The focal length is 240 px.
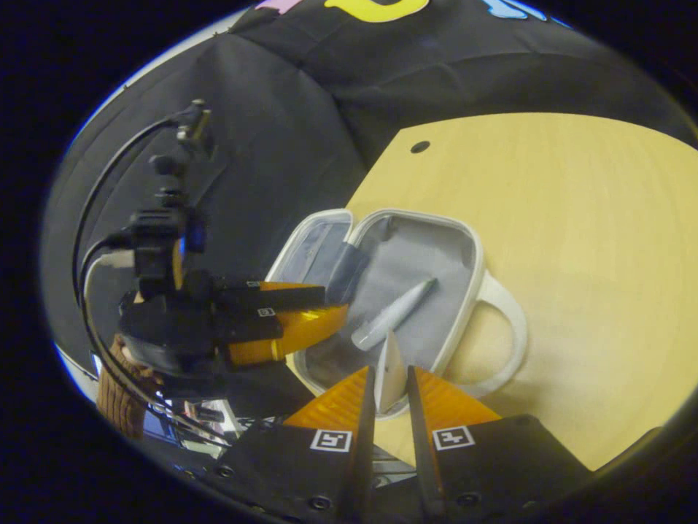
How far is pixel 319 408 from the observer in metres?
0.083

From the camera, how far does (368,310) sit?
0.300 m

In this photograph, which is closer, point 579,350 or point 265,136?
point 579,350

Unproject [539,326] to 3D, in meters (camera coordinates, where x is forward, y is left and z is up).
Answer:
(0.180, -0.201, -0.080)

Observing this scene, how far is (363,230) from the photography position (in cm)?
33.5

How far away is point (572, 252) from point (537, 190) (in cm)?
12.0

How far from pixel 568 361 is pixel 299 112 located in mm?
990

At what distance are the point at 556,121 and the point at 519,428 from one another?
1.882ft

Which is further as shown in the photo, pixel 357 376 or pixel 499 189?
pixel 499 189

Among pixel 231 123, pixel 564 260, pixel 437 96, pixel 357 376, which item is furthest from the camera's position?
pixel 231 123

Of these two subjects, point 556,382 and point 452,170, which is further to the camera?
point 452,170

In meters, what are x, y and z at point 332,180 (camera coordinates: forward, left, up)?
(0.842, 0.073, 0.349)

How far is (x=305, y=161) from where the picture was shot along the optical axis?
0.792 meters

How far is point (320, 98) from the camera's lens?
24.74 inches

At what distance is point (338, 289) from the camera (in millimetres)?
325

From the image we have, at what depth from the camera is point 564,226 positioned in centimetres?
20.1

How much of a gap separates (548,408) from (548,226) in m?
0.254

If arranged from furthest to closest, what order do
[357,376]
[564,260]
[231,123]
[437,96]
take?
[231,123] → [437,96] → [564,260] → [357,376]

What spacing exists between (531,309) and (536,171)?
0.248 m

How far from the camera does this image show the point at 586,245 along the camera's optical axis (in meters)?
0.170

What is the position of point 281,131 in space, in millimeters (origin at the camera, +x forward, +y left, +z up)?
(712, 268, 534)

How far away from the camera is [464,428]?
55mm

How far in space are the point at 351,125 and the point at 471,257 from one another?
775mm
